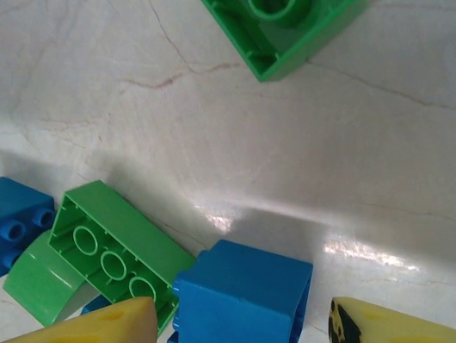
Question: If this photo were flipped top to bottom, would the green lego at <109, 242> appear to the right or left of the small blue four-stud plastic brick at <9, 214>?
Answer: Right

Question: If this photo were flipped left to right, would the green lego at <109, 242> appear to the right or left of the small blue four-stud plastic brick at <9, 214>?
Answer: Left

